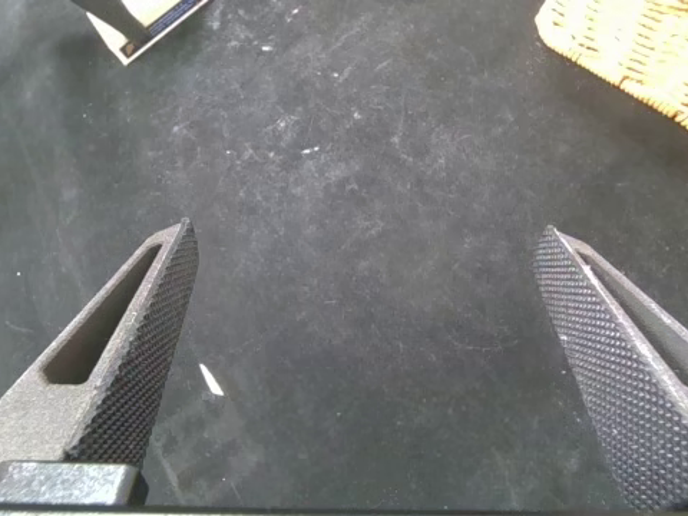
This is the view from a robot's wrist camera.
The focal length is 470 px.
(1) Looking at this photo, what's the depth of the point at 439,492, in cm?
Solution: The point at 439,492 sits about 20.3 cm away.
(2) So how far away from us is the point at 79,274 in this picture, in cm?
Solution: It's about 30.1 cm away.
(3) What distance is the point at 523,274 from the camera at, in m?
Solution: It's roughly 0.229 m from the lens.
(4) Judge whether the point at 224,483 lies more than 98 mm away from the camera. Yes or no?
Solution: yes
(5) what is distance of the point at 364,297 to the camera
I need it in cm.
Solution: Roughly 24.5 cm from the viewpoint.
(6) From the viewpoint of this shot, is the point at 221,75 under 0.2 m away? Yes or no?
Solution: no
